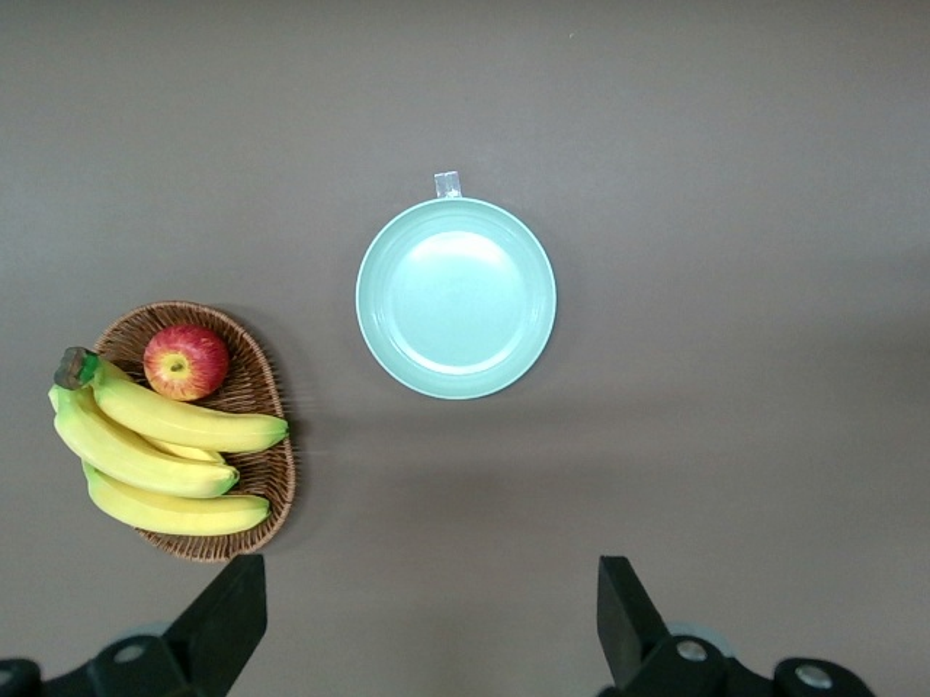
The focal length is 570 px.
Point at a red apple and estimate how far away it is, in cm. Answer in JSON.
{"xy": [185, 359], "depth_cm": 53.3}
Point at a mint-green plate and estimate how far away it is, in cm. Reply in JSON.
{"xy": [457, 283], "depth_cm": 56.8}
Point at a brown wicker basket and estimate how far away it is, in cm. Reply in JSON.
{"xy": [250, 388], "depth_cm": 58.8}
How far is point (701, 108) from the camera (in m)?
0.540
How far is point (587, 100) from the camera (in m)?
0.545
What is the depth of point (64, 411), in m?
0.514
